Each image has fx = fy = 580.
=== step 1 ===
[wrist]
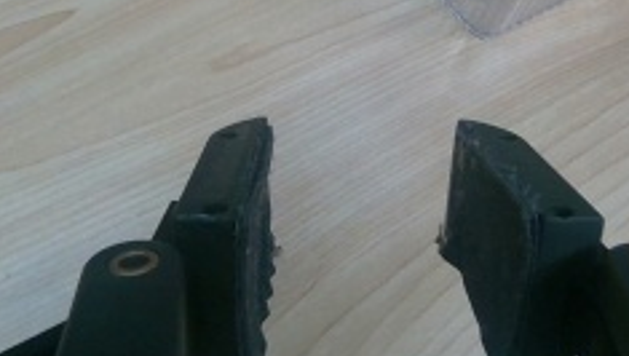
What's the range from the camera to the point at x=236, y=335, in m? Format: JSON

{"result_m": 0.081}

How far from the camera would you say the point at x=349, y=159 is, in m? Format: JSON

{"result_m": 0.212}

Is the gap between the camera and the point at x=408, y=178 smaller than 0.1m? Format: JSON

{"result": false}

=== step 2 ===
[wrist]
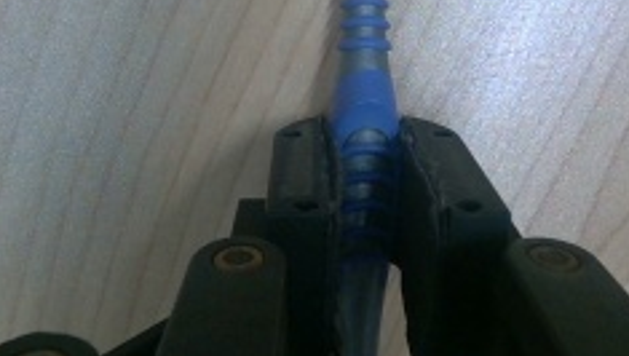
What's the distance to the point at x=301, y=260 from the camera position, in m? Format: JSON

{"result_m": 0.073}

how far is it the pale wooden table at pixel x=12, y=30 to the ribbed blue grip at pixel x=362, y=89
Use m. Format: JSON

{"result_m": 0.063}

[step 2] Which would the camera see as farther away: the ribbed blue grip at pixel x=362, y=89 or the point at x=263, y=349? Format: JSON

{"result": "ribbed blue grip at pixel x=362, y=89"}

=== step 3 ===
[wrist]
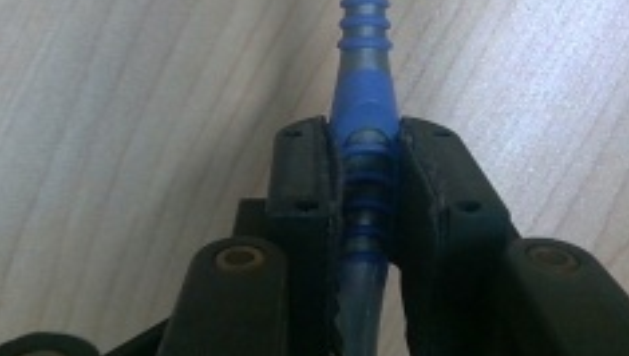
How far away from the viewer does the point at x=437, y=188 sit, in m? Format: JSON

{"result_m": 0.081}

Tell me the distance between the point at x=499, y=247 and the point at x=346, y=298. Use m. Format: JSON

{"result_m": 0.028}

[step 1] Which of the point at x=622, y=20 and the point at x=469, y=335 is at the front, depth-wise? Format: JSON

{"result": "point at x=469, y=335"}

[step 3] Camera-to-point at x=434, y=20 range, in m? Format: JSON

{"result_m": 0.125}

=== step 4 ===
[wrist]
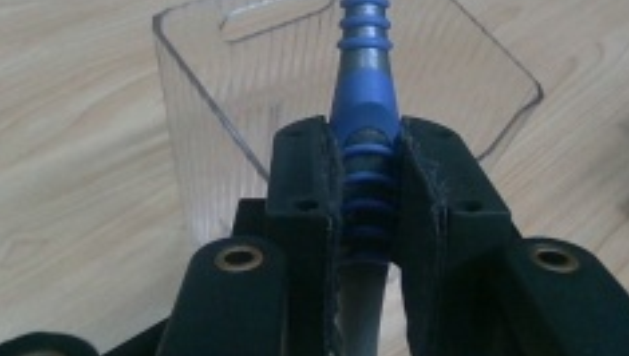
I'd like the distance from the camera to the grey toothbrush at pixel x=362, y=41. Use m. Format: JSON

{"result_m": 0.111}

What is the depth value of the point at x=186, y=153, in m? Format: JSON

{"result_m": 0.213}

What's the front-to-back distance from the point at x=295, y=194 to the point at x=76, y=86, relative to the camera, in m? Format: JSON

{"result_m": 0.229}

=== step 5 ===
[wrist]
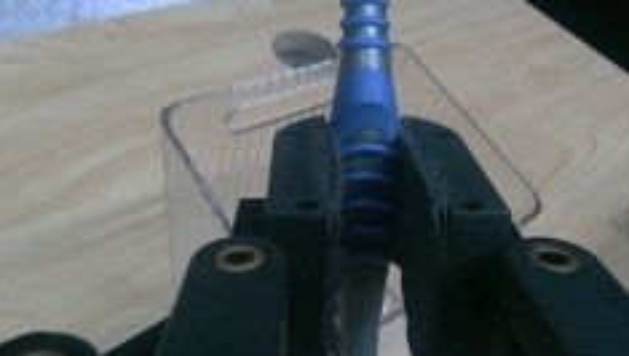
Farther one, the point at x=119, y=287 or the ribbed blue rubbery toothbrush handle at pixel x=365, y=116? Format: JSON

{"result": "point at x=119, y=287"}

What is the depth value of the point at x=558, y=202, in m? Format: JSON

{"result_m": 0.368}

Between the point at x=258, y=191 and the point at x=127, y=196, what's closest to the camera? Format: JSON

{"result": "point at x=258, y=191"}

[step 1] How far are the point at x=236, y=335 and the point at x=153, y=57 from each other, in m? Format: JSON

{"result_m": 0.165}

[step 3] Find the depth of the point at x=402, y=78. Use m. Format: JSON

{"result_m": 0.127}

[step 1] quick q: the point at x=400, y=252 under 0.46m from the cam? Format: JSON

{"result": true}

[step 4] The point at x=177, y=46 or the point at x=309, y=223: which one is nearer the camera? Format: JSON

{"result": "point at x=309, y=223"}

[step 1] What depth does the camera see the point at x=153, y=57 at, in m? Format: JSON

{"result_m": 0.222}

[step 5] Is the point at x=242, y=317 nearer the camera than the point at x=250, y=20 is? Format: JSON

{"result": true}

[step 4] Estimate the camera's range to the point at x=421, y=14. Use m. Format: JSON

{"result_m": 0.236}

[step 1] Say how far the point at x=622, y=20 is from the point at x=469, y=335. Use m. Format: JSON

{"result_m": 0.160}

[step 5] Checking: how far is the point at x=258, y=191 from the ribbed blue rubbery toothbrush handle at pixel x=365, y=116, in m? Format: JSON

{"result_m": 0.156}

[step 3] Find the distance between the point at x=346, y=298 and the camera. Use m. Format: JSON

{"result_m": 0.095}

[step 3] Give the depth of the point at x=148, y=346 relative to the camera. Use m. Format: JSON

{"result_m": 0.071}

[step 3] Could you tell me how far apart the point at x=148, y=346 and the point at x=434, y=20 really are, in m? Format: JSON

{"result_m": 0.090}

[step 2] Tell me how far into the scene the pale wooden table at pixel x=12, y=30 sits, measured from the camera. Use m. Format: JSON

{"result_m": 0.099}

